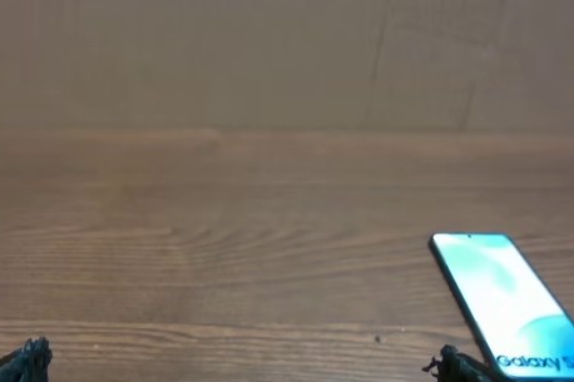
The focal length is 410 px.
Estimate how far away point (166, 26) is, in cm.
53.6
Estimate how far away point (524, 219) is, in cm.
42.4
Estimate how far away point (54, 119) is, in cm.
61.5
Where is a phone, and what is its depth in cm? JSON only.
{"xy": [537, 346], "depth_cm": 28.8}
